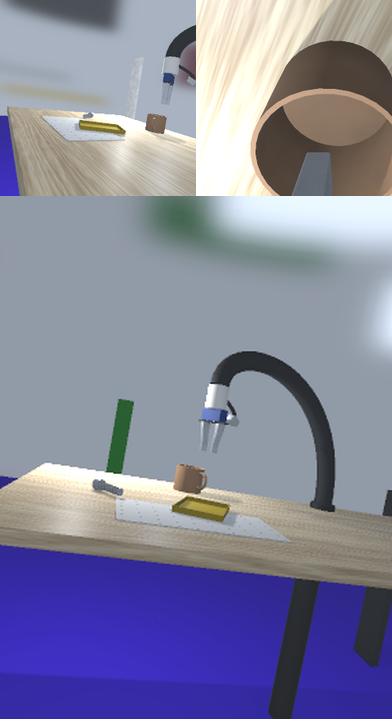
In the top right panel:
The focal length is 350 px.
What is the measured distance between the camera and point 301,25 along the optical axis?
0.252 m

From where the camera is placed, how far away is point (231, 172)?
32.3 cm

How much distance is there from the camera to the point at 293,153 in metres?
0.260

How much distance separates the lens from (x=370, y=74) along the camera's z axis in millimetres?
212

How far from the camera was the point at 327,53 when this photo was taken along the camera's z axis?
229 millimetres

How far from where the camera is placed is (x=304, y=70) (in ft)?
0.693
